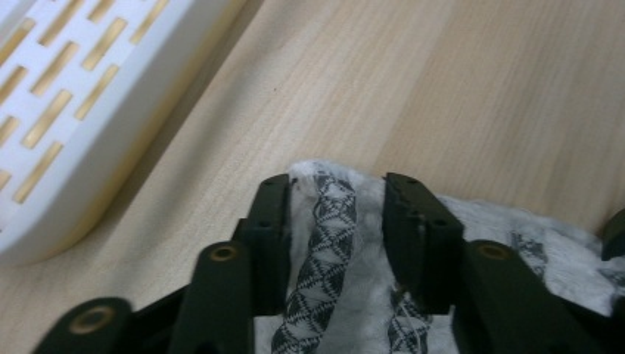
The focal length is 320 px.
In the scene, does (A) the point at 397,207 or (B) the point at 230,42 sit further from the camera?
(B) the point at 230,42

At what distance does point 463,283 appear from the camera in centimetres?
6.4

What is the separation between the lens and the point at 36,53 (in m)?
0.106

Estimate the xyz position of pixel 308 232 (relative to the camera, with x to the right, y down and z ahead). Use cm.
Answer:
(-0.1, 1.5, 8.6)

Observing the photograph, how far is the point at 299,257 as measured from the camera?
0.085m

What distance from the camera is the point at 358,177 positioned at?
0.091 metres

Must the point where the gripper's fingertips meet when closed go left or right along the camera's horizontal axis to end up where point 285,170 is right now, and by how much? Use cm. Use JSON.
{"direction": "left", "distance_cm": 2.0}

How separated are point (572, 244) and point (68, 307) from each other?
16.8 centimetres

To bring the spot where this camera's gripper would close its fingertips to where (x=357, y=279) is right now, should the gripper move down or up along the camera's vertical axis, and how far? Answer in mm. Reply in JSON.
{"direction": "down", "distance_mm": 21}

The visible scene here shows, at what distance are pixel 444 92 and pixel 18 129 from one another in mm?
146

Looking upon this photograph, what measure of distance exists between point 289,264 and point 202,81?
0.077 metres

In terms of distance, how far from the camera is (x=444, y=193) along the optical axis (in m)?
0.113

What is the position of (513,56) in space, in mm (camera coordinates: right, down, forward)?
(79, -47, 123)

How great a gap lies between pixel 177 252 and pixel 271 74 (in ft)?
0.236

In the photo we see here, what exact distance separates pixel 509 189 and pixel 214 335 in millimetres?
111

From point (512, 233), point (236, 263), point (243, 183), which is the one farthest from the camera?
point (243, 183)

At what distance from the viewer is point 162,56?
0.329 ft

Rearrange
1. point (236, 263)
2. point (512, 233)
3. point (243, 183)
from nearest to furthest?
point (236, 263) < point (512, 233) < point (243, 183)

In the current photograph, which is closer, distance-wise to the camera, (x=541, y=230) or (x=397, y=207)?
(x=397, y=207)

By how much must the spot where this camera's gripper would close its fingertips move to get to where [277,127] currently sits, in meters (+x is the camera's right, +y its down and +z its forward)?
(-0.023, -0.024, 0.004)

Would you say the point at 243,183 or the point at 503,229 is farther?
the point at 243,183

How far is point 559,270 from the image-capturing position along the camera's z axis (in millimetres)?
95

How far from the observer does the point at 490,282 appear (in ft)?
0.185

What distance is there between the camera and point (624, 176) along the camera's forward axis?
11.6 cm

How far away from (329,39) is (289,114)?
0.112 ft

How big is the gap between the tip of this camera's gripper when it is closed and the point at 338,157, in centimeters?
1.4

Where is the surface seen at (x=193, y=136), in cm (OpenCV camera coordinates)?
(-4.2, -1.4, 11.5)
